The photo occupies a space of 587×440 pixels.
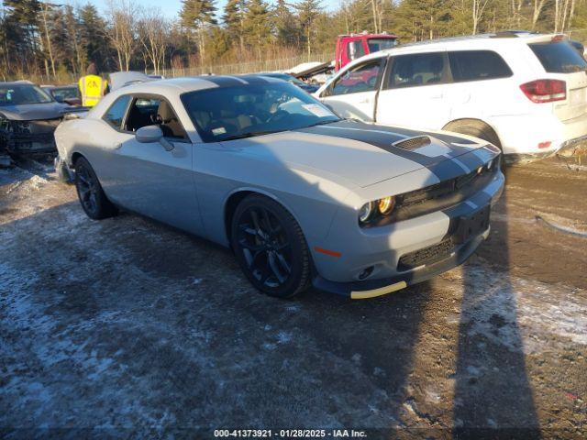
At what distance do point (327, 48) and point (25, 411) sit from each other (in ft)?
177

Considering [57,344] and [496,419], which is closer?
[496,419]

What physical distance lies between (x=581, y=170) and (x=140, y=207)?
540cm

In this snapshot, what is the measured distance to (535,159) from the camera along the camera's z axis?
5.25 metres

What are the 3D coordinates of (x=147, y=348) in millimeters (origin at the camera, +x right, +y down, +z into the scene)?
(-882, 777, 2805)

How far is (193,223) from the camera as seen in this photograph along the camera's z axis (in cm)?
373

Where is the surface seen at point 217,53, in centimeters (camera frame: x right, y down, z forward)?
(-893, -1964, 5491)

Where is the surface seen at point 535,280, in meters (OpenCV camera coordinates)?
(1.72, 0.43, 3.32)

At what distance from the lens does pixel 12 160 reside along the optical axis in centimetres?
920

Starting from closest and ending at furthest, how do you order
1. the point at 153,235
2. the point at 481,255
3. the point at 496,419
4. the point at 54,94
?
1. the point at 496,419
2. the point at 481,255
3. the point at 153,235
4. the point at 54,94

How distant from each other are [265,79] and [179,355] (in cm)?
281

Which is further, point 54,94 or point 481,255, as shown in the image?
point 54,94

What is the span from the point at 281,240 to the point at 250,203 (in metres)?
0.33

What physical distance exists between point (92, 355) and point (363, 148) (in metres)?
2.17

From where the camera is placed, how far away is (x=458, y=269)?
3537mm

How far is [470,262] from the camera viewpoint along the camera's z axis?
143 inches

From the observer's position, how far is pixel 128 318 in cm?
317

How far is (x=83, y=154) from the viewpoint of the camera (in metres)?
5.09

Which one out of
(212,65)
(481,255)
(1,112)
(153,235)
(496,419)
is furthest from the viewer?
(212,65)

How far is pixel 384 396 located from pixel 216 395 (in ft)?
2.77

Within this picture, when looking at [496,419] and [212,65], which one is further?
[212,65]

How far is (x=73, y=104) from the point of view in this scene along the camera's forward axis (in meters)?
13.2

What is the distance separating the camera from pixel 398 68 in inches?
247
